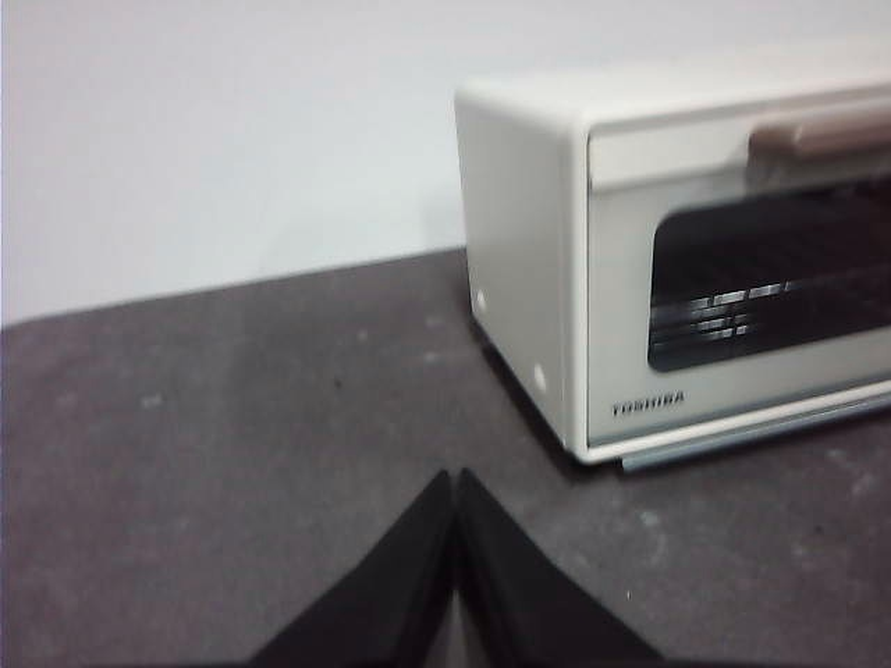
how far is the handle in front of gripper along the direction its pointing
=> 16.1 cm
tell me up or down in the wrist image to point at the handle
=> up
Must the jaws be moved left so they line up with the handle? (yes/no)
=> no
